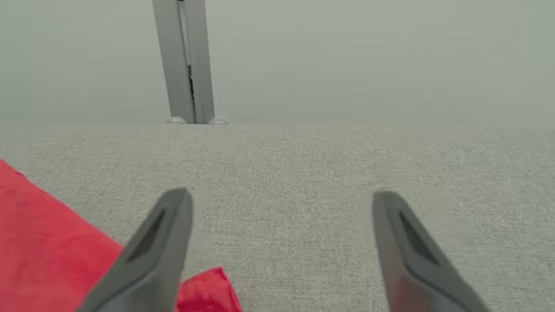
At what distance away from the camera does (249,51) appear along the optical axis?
70.8 cm

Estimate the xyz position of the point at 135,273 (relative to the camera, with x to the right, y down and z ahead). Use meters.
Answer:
(-0.025, 0.021, 0.081)

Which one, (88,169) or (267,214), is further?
(88,169)

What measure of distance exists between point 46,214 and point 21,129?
26.7cm

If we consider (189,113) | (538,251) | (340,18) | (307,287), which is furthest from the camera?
(189,113)

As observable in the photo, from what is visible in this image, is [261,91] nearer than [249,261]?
No

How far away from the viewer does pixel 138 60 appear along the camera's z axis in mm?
719

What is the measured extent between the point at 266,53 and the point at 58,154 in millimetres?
389

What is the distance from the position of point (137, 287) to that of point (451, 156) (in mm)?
351

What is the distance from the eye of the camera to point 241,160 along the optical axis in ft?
1.246

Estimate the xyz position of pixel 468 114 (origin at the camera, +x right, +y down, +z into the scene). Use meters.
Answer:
(0.300, -0.065, 0.734)

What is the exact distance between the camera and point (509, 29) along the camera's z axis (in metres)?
0.675

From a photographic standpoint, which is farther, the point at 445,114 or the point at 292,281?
the point at 445,114

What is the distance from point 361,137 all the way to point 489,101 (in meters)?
0.399

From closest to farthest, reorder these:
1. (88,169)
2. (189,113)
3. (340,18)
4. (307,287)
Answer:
1. (307,287)
2. (88,169)
3. (340,18)
4. (189,113)

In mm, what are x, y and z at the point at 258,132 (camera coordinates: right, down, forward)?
(-18, -22, 439)

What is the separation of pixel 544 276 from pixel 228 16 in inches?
21.76

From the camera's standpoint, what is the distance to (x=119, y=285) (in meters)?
0.078

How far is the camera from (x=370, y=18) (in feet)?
2.220

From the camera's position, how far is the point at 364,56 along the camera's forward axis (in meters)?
0.703

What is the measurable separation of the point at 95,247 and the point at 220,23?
1.711 feet

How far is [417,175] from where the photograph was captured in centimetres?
35.5

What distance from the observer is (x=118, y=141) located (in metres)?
0.421
